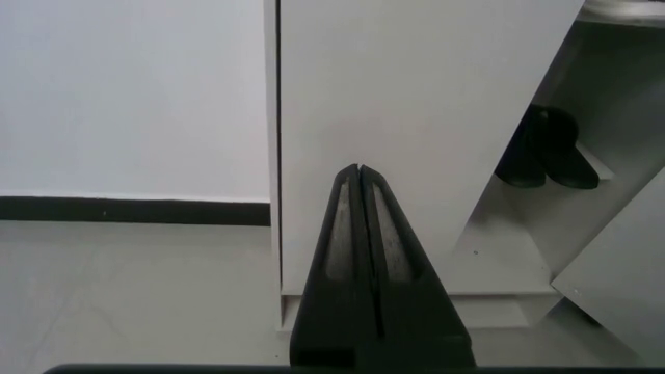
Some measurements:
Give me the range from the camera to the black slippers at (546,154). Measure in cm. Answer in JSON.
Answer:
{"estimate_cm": 43.7}
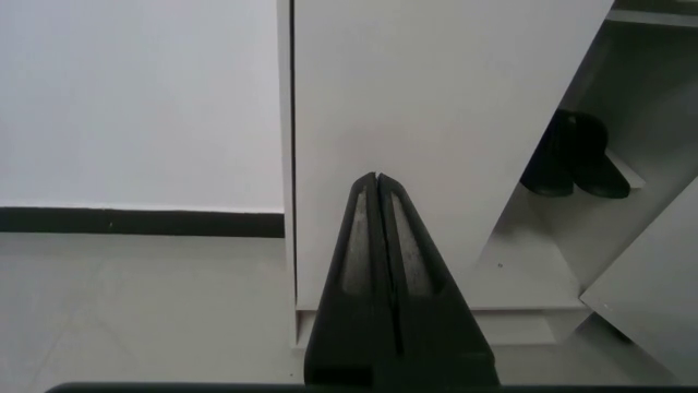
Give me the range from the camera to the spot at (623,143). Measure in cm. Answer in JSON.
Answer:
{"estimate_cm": 47.0}
